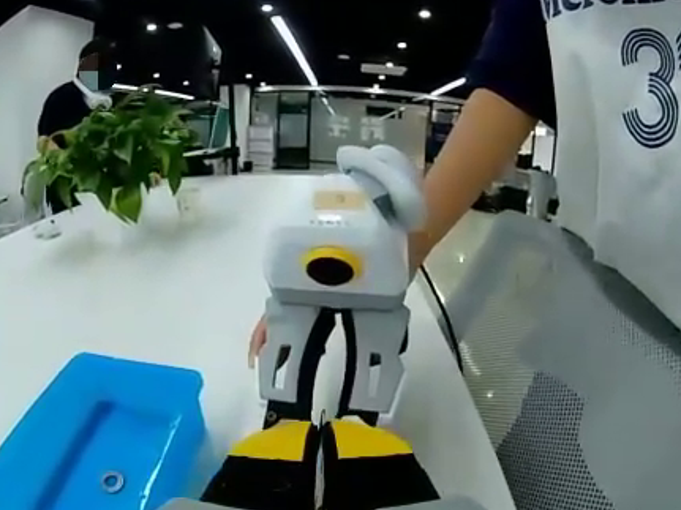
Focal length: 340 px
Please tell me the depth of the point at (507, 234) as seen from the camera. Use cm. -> 35.6
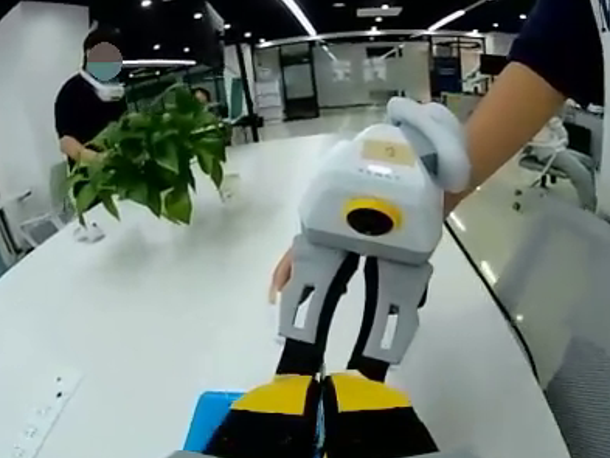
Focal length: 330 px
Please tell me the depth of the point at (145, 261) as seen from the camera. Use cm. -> 63.6
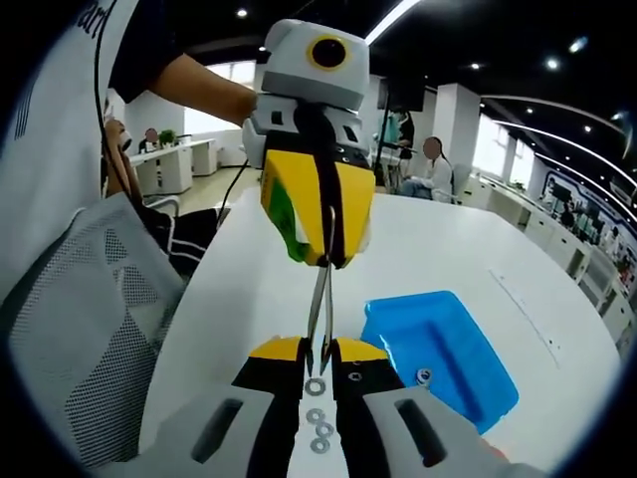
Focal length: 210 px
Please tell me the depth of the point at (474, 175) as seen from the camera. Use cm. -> 264.7
